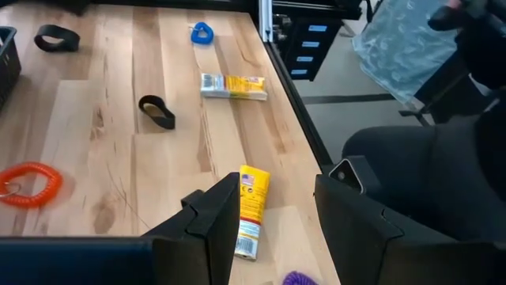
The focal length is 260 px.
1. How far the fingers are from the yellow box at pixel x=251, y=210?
About 161 millimeters
